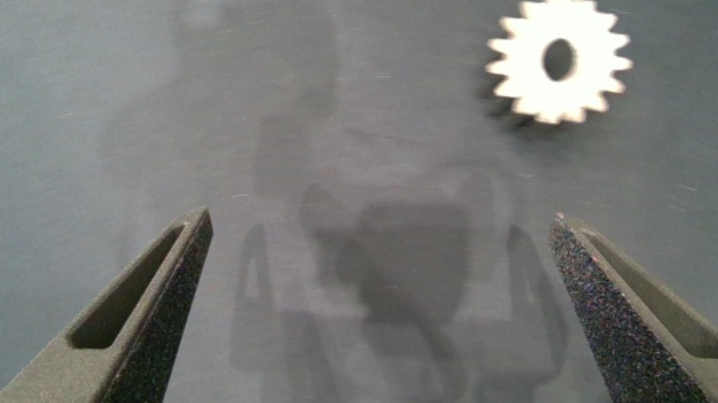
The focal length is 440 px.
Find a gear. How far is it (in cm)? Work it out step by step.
Location: (563, 18)
Endpoints: (498, 60), (630, 60)
Span in the image = 630 − 498 = 132 px
Actual span ≈ 4.2 cm
Depth = focal length × actual span / span in the image = 440 × 4.2 / 132 = 14.0 cm
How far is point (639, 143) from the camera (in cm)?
16.8
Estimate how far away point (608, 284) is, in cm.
9.5
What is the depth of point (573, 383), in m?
0.174
